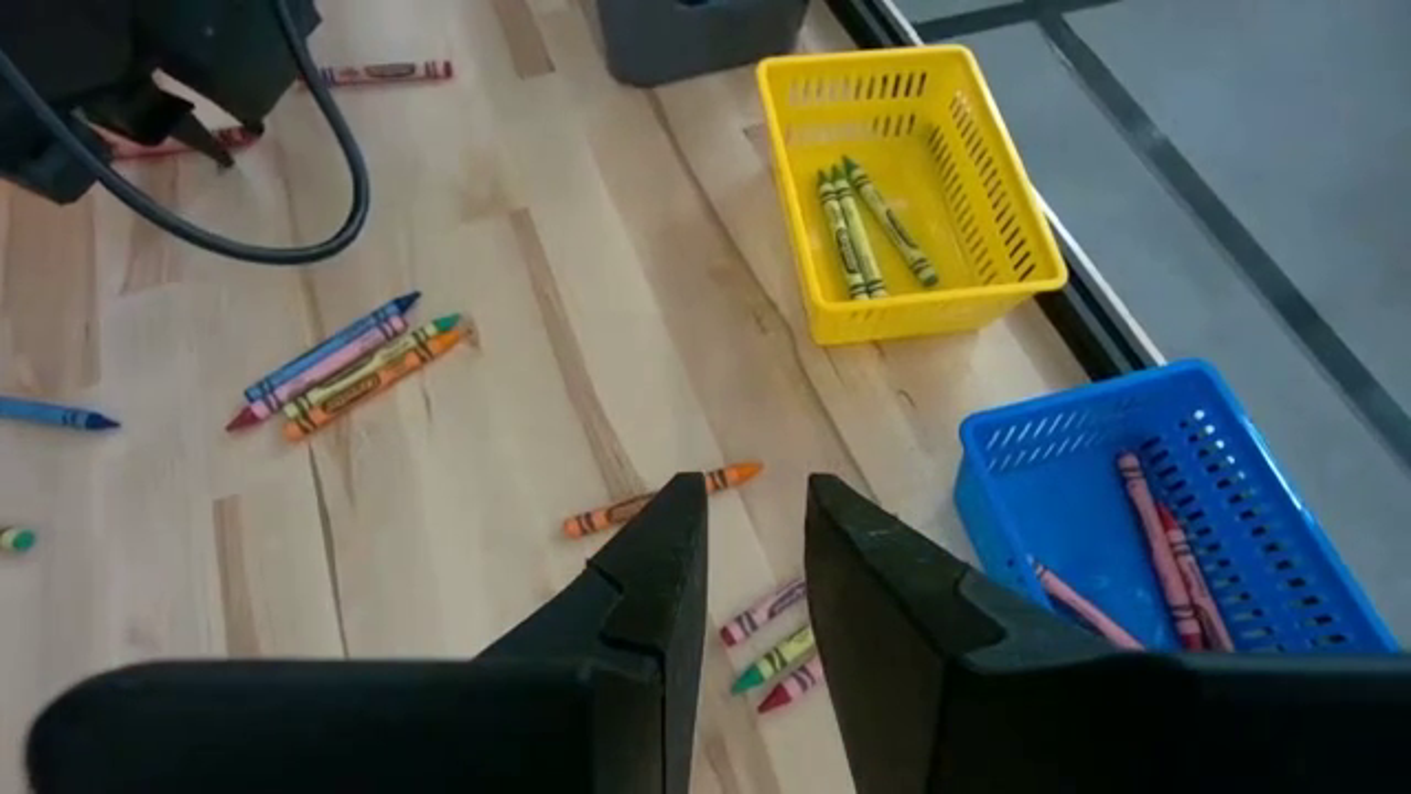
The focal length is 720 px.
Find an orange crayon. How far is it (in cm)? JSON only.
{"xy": [316, 417], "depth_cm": 32.7}
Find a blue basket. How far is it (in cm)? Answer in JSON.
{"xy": [1041, 495], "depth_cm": 31.9}
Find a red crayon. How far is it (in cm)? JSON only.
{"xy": [1162, 561], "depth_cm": 30.0}
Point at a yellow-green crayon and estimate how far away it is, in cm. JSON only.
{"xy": [889, 221], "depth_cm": 37.6}
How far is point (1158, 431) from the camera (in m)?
0.313
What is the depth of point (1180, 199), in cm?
148.4
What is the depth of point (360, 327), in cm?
34.6
